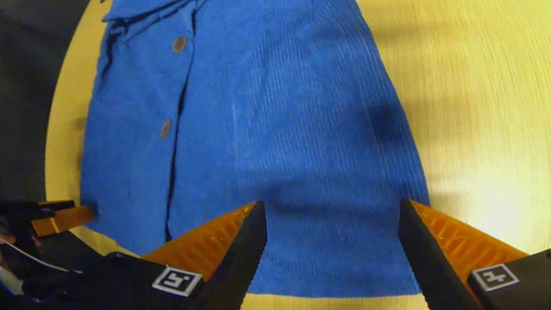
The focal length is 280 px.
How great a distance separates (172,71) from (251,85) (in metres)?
0.120

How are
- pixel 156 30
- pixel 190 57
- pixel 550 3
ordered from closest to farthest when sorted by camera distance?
pixel 550 3 < pixel 190 57 < pixel 156 30

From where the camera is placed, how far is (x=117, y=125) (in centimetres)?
33.1

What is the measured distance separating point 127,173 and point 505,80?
398mm

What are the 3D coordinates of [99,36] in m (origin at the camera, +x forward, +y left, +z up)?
(0.469, 0.410, 0.262)

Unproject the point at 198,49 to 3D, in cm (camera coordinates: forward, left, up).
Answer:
(28.4, 9.2, 13.0)

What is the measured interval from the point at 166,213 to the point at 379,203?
0.201 metres

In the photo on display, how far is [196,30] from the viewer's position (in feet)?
0.958

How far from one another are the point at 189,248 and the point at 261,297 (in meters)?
0.153

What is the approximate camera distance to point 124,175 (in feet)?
1.000

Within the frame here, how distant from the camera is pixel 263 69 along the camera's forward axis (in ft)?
0.775

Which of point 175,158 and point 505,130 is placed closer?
point 505,130

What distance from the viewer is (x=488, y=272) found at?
66 millimetres

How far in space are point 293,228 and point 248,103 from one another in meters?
0.125

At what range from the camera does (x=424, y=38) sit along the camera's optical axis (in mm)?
179

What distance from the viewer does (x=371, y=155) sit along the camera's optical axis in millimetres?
188

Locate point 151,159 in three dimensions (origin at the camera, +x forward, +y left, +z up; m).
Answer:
(0.282, 0.136, -0.011)

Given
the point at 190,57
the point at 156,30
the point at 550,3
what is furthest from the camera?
the point at 156,30

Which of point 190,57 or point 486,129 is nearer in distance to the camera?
point 486,129

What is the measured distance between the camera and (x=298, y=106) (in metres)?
0.217

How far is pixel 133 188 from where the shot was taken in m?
0.292

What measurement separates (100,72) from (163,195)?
26.1 centimetres
